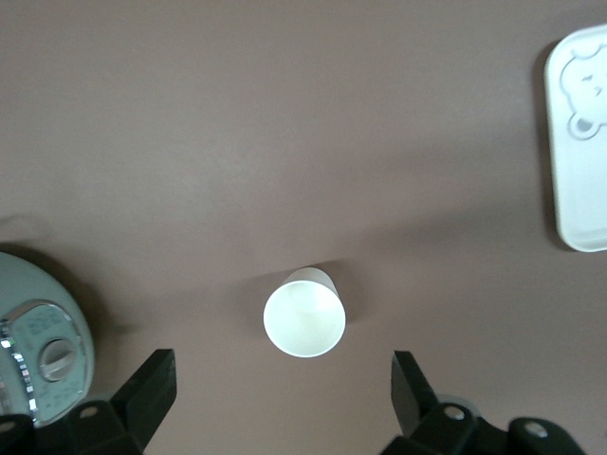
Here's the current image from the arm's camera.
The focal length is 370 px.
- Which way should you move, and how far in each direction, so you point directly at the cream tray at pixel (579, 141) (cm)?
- 28.9cm to the right and 13.5cm up in the gripper frame.
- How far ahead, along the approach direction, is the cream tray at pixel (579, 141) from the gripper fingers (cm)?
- 22.2cm more.
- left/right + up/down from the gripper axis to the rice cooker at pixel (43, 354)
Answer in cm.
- To center the rice cooker at pixel (43, 354) on the tool axis, the gripper moves 24.5cm to the left and 7.4cm down.
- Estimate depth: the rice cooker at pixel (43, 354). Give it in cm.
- 35.3cm, roughly.
